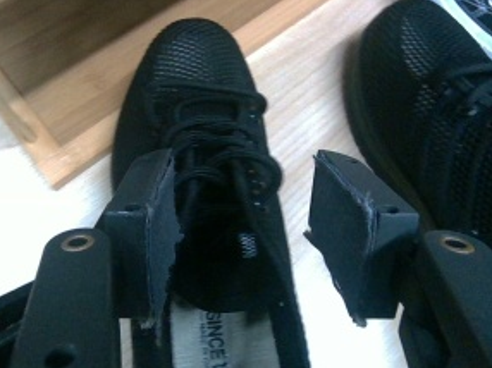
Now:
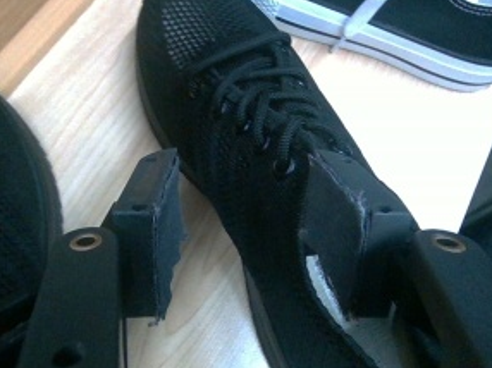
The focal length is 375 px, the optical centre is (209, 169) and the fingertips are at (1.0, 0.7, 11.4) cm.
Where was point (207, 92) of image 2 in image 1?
[454, 95]
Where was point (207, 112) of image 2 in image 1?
[450, 112]
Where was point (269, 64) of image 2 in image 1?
out of view
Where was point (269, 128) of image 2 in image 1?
out of view
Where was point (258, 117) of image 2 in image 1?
out of view
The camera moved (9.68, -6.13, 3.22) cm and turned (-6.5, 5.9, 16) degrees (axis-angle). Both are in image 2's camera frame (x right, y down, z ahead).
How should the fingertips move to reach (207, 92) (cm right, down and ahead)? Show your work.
Match in image 1: (454, 95)
Lens distortion: small
Corrected for the turn = (454, 95) rotated by (6.5, -5.9, -16) degrees = (376, -3)
Shift in x = 376 − 207 = 169 px
Pixels from centre = 376 − 209 = 167 px
Depth = (focal length × move right − pixels from centre × move ahead) / shift = (375 × 9.68 − 167 × 3.22) / 169 = (3630 − 537.74) / 169 = 3092.26 / 169 = 18.3 cm
Right of the camera = (x − centre x) × depth / focal length = (207 − 209) × 18.3 / 375 = -0.1 cm
Down from the camera = (y − centre y) × depth / focal length = (92 − 169) × 18.3 / 375 = -3.8 cm
Offset = (right, down, depth) − fingertips = (-0.1, -3.8, 18.3) − (1.0, 0.7, 11.4) = (-1.1, -4.5, 6.9) cm
Between the fingers? no
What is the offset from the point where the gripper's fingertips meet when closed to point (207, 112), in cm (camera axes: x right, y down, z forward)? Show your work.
Match in image 1: (450, 112)
Lens distortion: small
Corrected for the turn = (450, 112) rotated by (6.5, -5.9, -16) degrees = (376, 14)
Shift in x = 376 − 207 = 169 px
Pixels from centre = 376 − 209 = 167 px
Depth = (focal length × move right − pixels from centre × move ahead) / shift = (375 × 9.68 − 167 × 3.22) / 169 = (3630 − 537.74) / 169 = 3092.26 / 169 = 18.3 cm
Right of the camera = (x − centre x) × depth / focal length = (207 − 209) × 18.3 / 375 = -0.1 cm
Down from the camera = (y − centre y) × depth / focal length = (112 − 169) × 18.3 / 375 = -2.8 cm
Offset = (right, down, depth) − fingertips = (-0.1, -2.8, 18.3) − (1.0, 0.7, 11.4) = (-1.1, -3.5, 6.9) cm
Between the fingers? no
